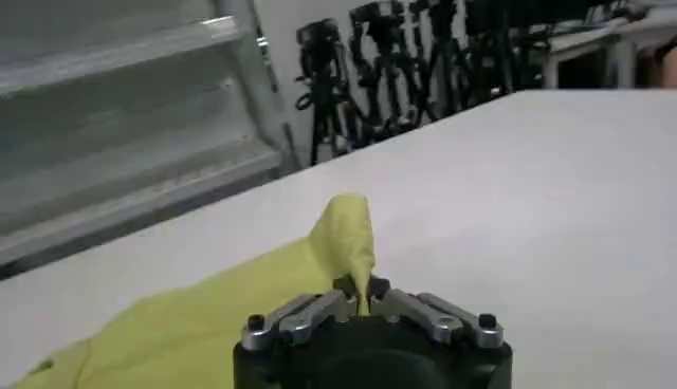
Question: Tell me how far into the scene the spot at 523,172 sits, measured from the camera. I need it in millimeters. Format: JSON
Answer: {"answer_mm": 408}

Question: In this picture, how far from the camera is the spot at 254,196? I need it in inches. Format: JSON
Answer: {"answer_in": 21.9}

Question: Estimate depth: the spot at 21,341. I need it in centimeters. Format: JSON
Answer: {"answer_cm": 33.4}

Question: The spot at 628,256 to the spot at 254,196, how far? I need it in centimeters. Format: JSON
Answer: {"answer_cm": 46.3}

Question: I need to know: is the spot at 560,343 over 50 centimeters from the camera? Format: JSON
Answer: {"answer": false}

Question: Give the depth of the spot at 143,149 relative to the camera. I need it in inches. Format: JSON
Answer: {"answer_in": 48.8}

